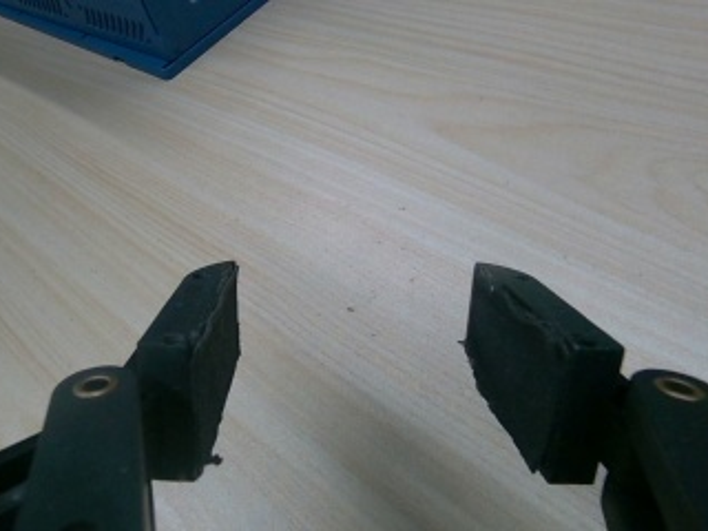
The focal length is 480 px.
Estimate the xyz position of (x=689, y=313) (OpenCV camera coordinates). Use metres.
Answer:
(0.094, 0.013, 0.143)

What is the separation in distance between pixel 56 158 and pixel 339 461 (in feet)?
0.645

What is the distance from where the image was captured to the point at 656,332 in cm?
14.1

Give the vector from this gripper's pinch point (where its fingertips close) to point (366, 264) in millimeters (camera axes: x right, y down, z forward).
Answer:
(5, -7, 52)

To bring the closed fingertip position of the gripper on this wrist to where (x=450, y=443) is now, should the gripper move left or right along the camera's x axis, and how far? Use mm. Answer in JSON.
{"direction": "right", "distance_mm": 26}

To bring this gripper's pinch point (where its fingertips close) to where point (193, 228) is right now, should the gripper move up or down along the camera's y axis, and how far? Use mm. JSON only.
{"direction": "up", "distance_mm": 21}

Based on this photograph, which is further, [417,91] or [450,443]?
[417,91]

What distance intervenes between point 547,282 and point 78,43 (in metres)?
0.295

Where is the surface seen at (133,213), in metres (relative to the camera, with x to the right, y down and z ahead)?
(-0.091, -0.022, 0.192)

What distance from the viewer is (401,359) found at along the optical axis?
0.144m

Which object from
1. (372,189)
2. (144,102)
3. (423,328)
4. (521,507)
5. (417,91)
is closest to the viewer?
(521,507)

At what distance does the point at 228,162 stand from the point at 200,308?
13.7 centimetres

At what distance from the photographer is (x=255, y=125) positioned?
0.703 ft

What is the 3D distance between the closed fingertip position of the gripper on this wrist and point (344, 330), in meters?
0.041

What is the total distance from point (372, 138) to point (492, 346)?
0.424 ft

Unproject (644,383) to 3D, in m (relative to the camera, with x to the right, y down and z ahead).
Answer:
(0.040, 0.016, 0.070)

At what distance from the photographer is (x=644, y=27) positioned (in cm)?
21.7

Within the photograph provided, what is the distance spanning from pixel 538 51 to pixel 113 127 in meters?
0.201

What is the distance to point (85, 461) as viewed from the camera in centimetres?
5.2

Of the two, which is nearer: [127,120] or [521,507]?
[521,507]

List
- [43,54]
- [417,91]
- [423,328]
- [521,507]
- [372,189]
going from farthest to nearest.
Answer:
[43,54] → [417,91] → [372,189] → [423,328] → [521,507]

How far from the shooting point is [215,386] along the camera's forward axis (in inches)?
3.16

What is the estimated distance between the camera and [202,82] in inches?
9.39

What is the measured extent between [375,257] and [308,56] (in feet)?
0.424

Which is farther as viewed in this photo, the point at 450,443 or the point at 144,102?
the point at 144,102

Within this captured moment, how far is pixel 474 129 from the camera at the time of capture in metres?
0.194

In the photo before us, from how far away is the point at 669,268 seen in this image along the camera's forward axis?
0.496ft
